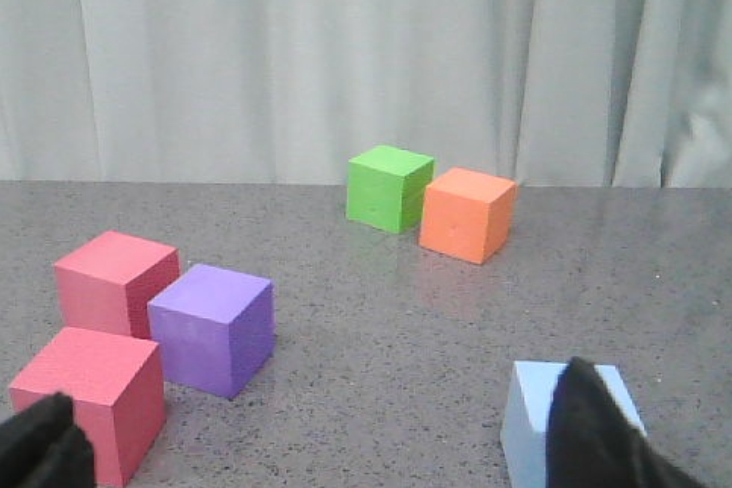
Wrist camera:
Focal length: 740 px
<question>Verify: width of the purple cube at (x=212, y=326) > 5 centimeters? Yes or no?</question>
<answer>Yes.</answer>
